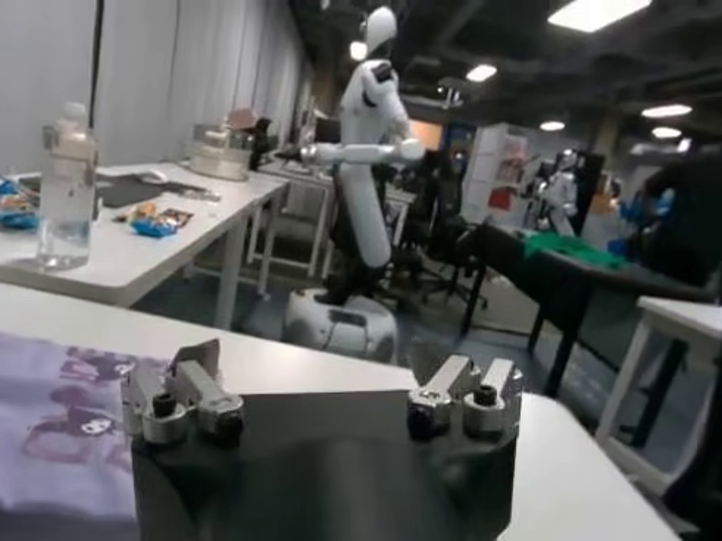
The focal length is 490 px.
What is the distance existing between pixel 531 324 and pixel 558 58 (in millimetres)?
4428

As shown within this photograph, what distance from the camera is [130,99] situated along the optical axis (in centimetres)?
332.7

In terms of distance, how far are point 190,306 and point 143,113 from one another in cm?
173.3

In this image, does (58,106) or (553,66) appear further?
(553,66)

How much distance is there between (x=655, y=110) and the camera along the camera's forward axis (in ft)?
21.51

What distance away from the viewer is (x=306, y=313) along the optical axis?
90.92 inches

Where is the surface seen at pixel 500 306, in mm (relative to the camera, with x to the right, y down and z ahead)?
(1115, 292, 4018)

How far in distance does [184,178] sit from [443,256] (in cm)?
239.6

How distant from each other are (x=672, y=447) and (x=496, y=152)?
3.49m

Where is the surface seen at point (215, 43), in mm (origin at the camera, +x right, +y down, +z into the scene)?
(-1483, -2301, 4854)

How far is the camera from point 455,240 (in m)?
3.85

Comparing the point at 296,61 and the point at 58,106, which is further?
the point at 296,61

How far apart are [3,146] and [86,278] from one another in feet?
6.88

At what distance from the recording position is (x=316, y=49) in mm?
6776

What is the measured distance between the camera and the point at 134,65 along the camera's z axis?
331.3 cm

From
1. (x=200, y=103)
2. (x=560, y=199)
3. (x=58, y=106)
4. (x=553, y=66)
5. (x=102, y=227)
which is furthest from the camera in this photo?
(x=553, y=66)

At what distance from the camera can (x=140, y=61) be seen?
3.37 m

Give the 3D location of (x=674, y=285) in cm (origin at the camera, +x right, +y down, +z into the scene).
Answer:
(131.3, 6.6, 213.9)

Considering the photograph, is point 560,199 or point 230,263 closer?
point 230,263

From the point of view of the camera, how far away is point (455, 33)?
667.8 cm

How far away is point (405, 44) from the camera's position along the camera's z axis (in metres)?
6.80

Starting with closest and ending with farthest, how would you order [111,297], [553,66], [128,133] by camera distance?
[111,297]
[128,133]
[553,66]

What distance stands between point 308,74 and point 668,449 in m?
6.21
